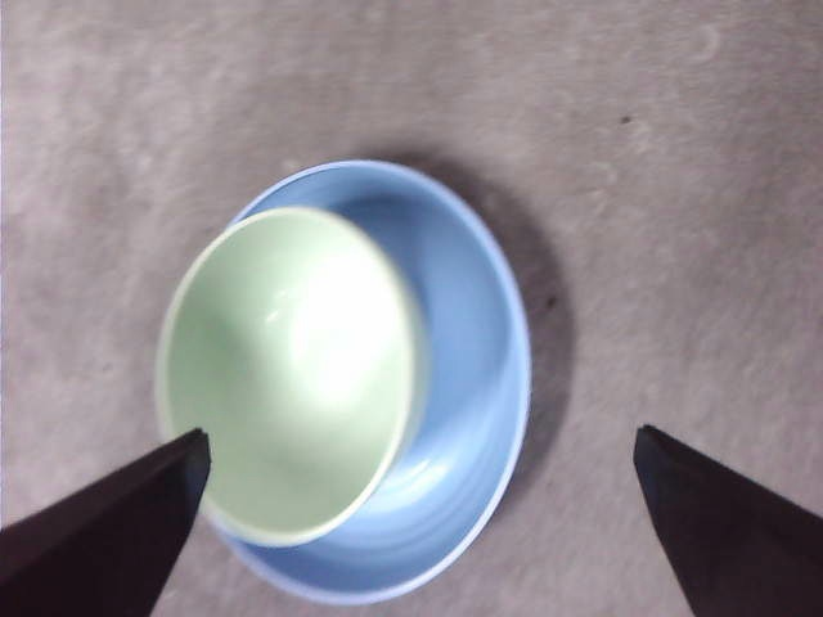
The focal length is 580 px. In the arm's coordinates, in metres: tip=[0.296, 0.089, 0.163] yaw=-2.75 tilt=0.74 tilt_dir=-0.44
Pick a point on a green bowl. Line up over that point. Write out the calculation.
Green bowl: at (292, 354)
Going straight down, the gripper lands at: (595, 423)
Error right in the image ≈ -0.157 m
Error up in the image ≈ 0.033 m
Image right, in the arm's axes = (cos(yaw), sin(yaw)) = (cos(-2.75), sin(-2.75)) = (-0.924, -0.382)
Image up, in the arm's axes = (-sin(yaw), cos(yaw)) = (0.382, -0.924)
Move = error right × image right + error up × image up = -0.157 × (-0.924, -0.382) + 0.033 × (0.382, -0.924) = (0.158, 0.029) m
New position = tip + move = (0.296, 0.089) + (0.158, 0.029) = (0.454, 0.118) m
Distance to move = √(0.158² + 0.029²) = 0.161 m
Lined up before the move (within 0.02 m)? 0.161 ≥ 0.02, so no
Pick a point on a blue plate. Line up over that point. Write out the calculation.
Blue plate: at (441, 494)
Going straight down, the gripper lands at: (595, 423)
Error right in the image ≈ -0.069 m
Error up in the image ≈ -0.033 m
Image right, in the arm's axes = (cos(yaw), sin(yaw)) = (cos(-2.75), sin(-2.75)) = (-0.924, -0.382)
Image up, in the arm's axes = (-sin(yaw), cos(yaw)) = (0.382, -0.924)
Move = error right × image right + error up × image up = -0.069 × (-0.924, -0.382) + (-0.033) × (0.382, -0.924) = (0.051, 0.057) m
New position = tip + move = (0.296, 0.089) + (0.051, 0.057) = (0.347, 0.146) m
Distance to move = √(0.051² + 0.057²) = 0.076 m
Lined up before the move (within 0.02 m)? 0.076 ≥ 0.02, so no
